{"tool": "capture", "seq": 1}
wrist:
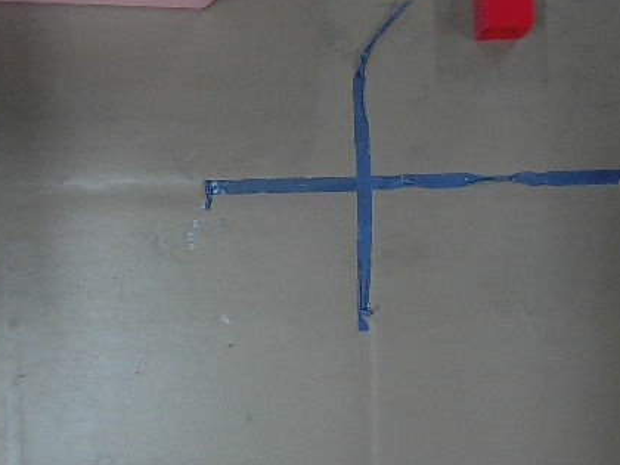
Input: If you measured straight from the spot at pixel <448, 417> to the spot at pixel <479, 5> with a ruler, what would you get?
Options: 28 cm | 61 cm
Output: 28 cm
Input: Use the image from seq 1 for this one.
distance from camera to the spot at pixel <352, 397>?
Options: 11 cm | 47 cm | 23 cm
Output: 47 cm
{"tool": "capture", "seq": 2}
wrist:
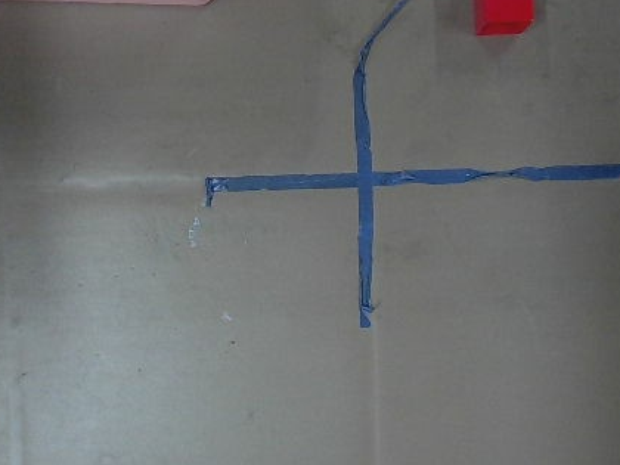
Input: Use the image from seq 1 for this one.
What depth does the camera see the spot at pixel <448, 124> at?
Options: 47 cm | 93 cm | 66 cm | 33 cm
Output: 47 cm
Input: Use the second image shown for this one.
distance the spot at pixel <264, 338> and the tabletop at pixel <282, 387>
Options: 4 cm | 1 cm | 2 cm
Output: 4 cm
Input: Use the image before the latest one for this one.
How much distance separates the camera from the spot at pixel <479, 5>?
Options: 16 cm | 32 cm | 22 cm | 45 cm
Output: 45 cm
